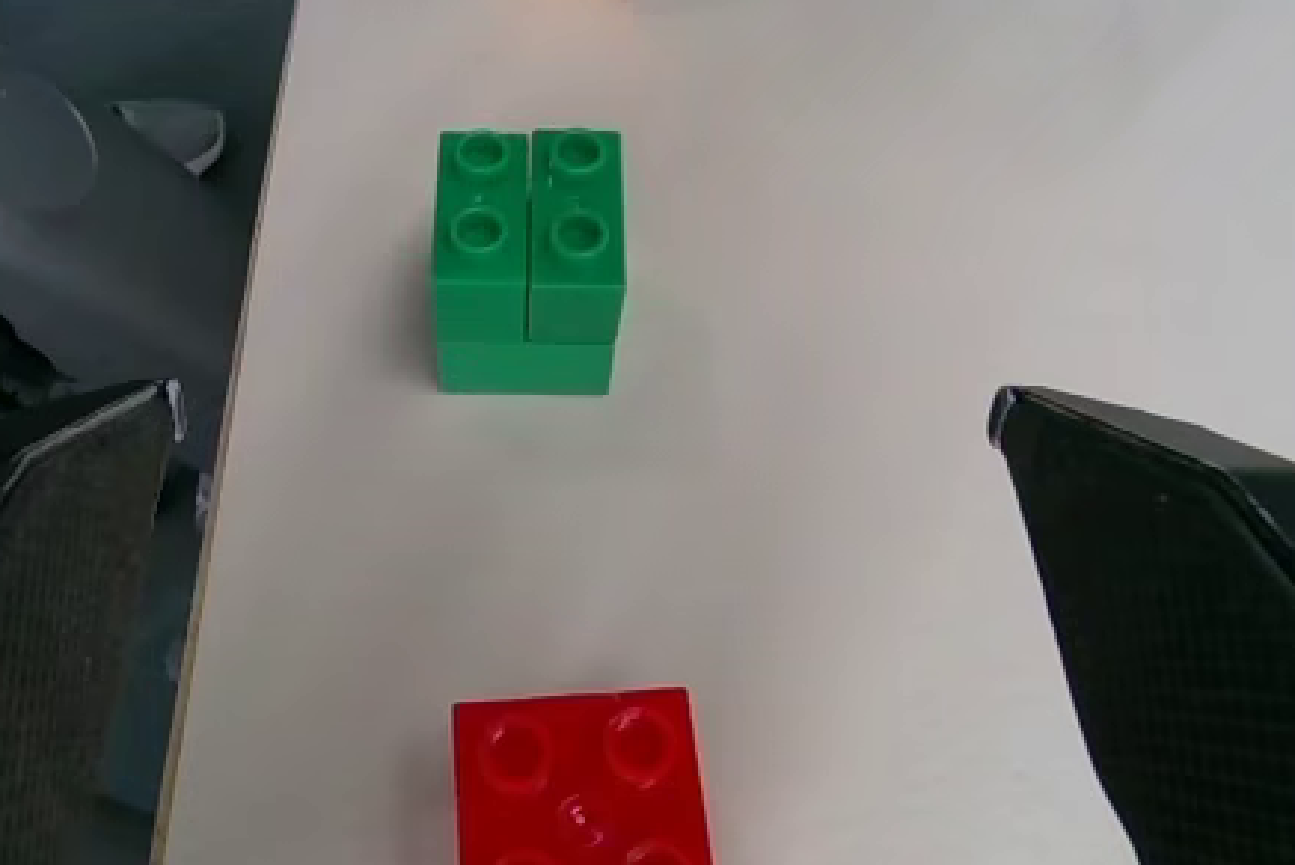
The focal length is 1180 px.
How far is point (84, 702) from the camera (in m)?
0.081
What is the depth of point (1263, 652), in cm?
6.7
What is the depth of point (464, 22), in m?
0.295
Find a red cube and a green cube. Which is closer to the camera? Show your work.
Red cube: at (580, 792), depth ≈ 15.4 cm
Green cube: at (574, 304), depth ≈ 19.7 cm
Depths: 15.4 < 19.7
Answer: red cube
